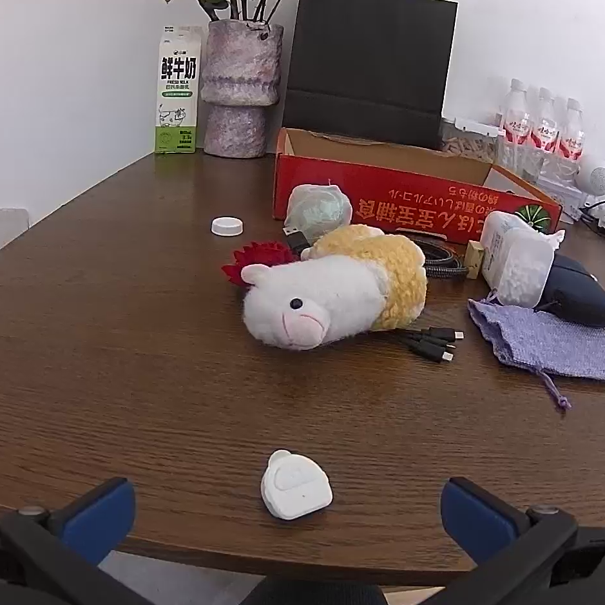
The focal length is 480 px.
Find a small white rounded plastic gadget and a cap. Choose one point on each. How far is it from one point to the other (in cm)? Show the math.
Small white rounded plastic gadget: pixel (294, 485), depth ≈ 19.5 cm
Cap: pixel (226, 227), depth ≈ 44.0 cm
Difference across the image ≈ 18.9 cm
Depth difference = 44.0 - 19.5 = 24.5 cm
Distance = sqrt(difference across the image^2 + depth difference^2) = sqrt(18.9^2 + 24.5^2) = 30.9 cm
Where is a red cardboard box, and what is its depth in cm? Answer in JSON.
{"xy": [397, 189], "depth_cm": 42.8}
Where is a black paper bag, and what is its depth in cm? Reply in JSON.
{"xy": [369, 60], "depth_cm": 64.9}
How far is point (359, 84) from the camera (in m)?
0.672
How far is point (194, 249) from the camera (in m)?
0.413
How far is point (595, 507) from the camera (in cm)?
20.8
